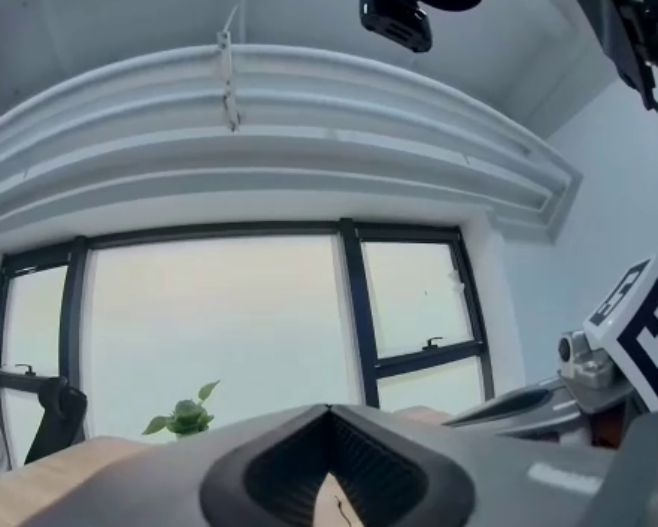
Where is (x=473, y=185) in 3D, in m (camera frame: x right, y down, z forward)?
(1.035, -0.586, 1.454)

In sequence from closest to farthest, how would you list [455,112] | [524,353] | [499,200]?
[455,112] → [524,353] → [499,200]

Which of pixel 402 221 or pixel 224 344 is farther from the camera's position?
pixel 402 221

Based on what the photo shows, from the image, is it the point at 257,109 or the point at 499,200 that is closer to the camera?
the point at 257,109

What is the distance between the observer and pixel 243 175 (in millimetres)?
1039

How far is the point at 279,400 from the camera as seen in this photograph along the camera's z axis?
3.245 ft

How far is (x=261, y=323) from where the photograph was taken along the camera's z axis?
1118 millimetres

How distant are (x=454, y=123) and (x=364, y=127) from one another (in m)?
0.50

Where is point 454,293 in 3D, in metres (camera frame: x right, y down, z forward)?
(0.880, 0.192, 1.451)

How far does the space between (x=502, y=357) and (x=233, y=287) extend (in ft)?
5.54

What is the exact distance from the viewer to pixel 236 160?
41.81 inches

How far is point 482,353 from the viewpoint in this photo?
1.28 metres

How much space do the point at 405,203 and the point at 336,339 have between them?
0.87 metres

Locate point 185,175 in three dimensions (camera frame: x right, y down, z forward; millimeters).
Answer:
(-690, -447, 975)

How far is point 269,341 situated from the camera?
1091mm

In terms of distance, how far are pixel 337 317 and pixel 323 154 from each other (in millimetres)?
896

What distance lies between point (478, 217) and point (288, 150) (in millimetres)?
1291

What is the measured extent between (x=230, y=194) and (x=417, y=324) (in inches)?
49.61

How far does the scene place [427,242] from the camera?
1513 mm

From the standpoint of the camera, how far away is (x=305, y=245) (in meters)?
1.34

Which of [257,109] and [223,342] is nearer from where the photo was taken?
[257,109]

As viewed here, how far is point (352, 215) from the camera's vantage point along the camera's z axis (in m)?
1.35

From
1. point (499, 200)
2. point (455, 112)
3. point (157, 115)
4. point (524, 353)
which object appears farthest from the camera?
point (499, 200)
